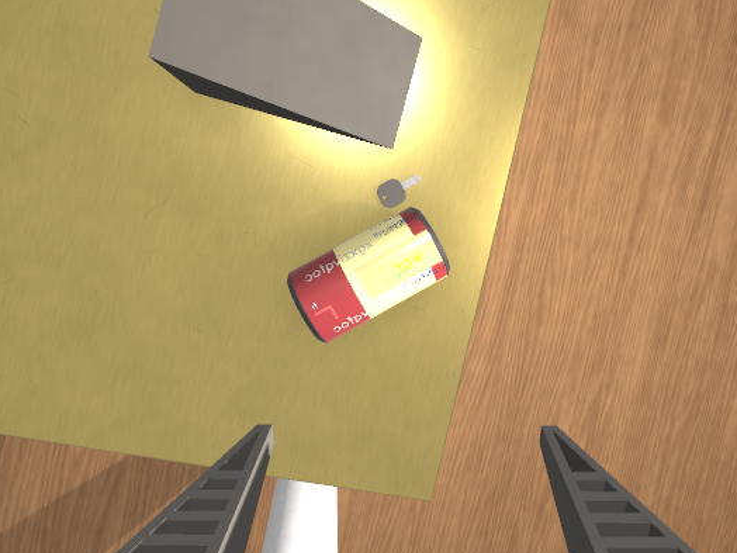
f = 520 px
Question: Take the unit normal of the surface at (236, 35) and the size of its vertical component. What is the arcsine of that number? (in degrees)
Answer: 57

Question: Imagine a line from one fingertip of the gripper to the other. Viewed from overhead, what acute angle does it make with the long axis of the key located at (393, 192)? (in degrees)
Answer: 29

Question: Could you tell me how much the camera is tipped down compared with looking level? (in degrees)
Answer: 81

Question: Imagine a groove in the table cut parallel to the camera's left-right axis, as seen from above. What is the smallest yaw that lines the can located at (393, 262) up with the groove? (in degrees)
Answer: 29

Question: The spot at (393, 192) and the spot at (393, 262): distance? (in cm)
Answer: 8.4

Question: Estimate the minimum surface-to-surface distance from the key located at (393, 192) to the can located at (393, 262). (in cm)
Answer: 1.5

